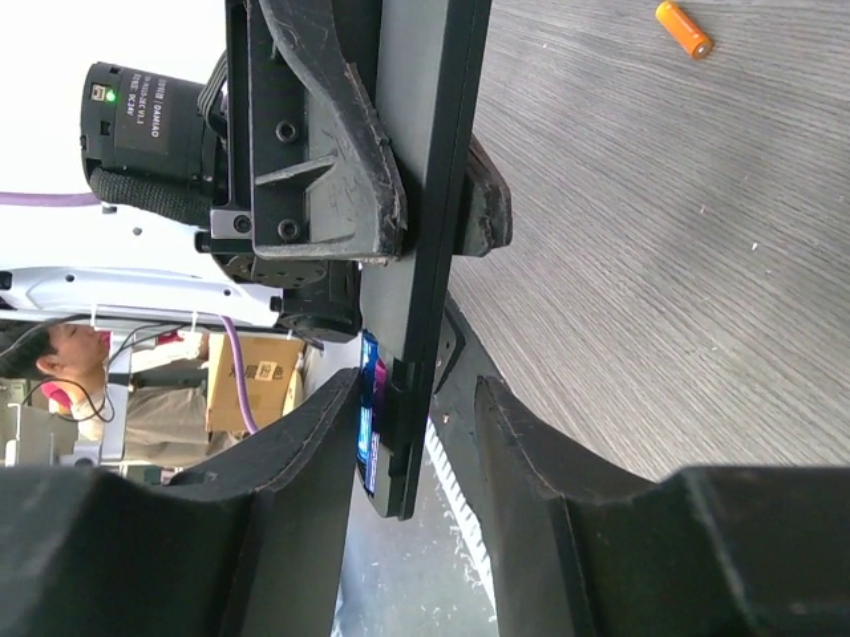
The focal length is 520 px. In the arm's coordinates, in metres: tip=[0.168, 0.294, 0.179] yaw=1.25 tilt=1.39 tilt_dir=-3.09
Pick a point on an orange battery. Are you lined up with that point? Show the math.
Orange battery: at (688, 32)
Spot straight below the gripper: (767, 410)
Error right in the picture ≈ 0.005 m (as if seen from straight overhead; perspective puts the point's pixel left of the landing spot)
Error up in the picture ≈ 0.188 m
Picture right, in the arm's axes = (cos(yaw), sin(yaw)) = (cos(1.25), sin(1.25)) = (0.315, 0.949)
Picture up, in the arm's axes = (-sin(yaw), cos(yaw)) = (-0.949, 0.315)
Move = error right · picture right + error up · picture up = 0.005 · (0.315, 0.949) + 0.188 · (-0.949, 0.315) = (-0.177, 0.064) m
Goal = tip + move = (0.168, 0.294) + (-0.177, 0.064) = (-0.009, 0.358) m
Distance to move = √((-0.177)² + 0.064²) = 0.188 m
Lined up (within 0.02 m)? 0.188 ≥ 0.02, so no
